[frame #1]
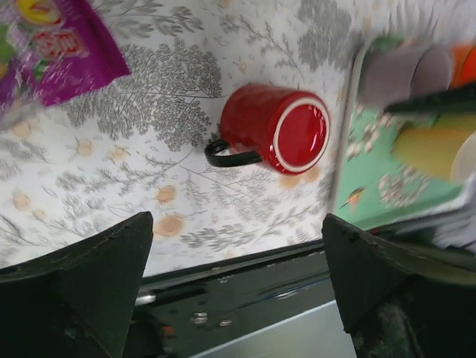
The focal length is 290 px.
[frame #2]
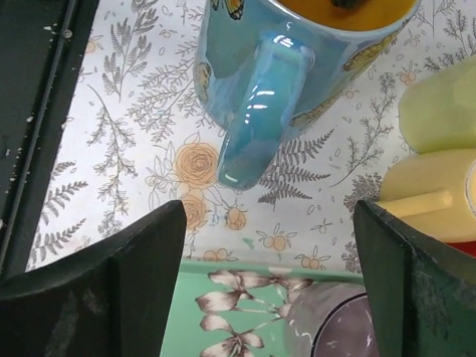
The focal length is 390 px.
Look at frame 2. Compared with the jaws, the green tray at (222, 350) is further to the left in the image.
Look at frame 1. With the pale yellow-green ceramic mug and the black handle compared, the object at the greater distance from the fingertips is the pale yellow-green ceramic mug.
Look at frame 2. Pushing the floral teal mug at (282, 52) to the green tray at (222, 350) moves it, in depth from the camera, farther
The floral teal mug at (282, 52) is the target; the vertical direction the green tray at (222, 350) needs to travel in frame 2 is up.
